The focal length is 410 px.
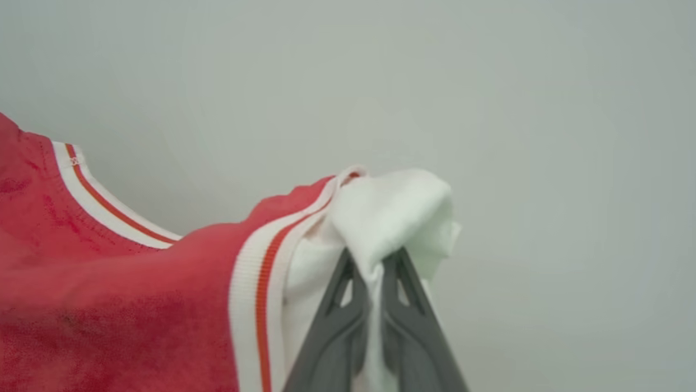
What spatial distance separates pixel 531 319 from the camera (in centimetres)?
34.7

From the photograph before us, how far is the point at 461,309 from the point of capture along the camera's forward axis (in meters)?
0.367

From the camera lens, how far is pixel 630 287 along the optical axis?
0.316 metres

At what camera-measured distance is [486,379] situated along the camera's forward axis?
0.367 m

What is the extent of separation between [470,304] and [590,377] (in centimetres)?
12.8

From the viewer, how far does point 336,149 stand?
347mm

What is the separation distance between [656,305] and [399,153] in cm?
25.5

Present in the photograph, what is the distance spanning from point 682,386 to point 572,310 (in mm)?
129

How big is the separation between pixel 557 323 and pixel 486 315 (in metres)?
0.062

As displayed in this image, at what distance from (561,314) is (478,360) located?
88 mm

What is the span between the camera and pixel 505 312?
1.158 feet

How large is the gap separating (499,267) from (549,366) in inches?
4.27

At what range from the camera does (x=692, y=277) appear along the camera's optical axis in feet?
0.993

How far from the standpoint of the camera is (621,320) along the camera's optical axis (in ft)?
1.067

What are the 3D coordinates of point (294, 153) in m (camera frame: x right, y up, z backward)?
(-0.046, 0.037, -0.357)

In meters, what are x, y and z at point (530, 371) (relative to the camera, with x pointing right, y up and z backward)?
(0.172, -0.165, -0.355)

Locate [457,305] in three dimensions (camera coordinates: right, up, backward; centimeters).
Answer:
(10.3, -10.4, -36.8)

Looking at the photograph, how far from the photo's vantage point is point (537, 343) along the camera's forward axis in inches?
13.74
